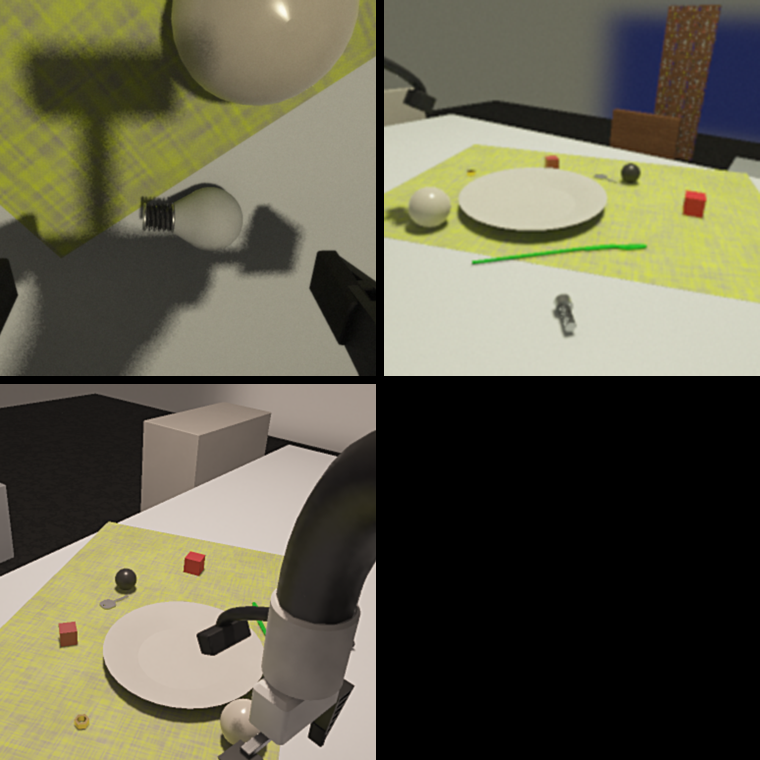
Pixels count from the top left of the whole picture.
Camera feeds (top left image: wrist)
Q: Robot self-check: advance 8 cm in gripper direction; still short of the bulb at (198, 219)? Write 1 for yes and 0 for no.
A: 0
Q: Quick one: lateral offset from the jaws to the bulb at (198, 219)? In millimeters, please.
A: right: 16
